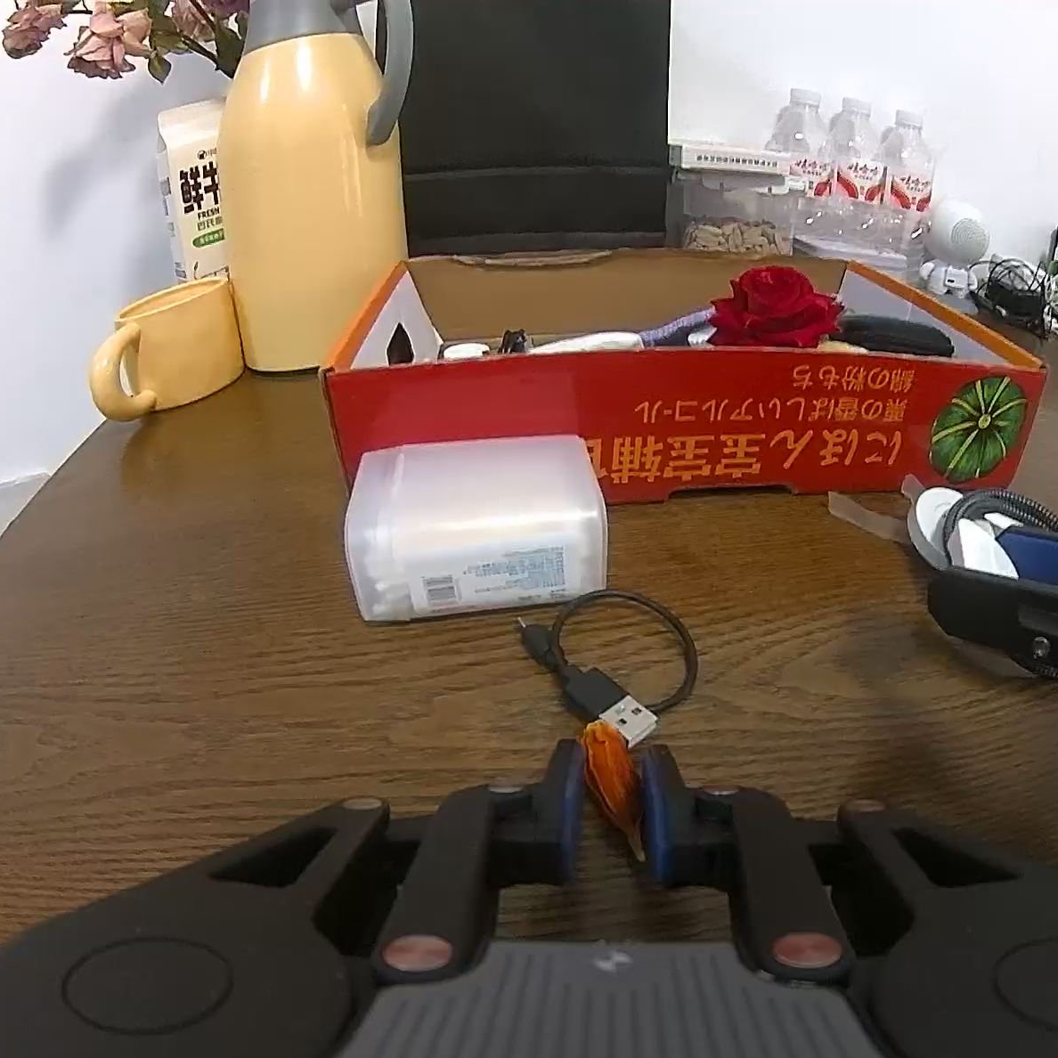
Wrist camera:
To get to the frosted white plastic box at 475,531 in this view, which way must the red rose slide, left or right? left
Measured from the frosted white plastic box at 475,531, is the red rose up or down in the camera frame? up
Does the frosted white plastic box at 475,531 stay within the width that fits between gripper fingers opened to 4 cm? no
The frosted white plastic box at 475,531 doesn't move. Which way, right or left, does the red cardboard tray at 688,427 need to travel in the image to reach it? left
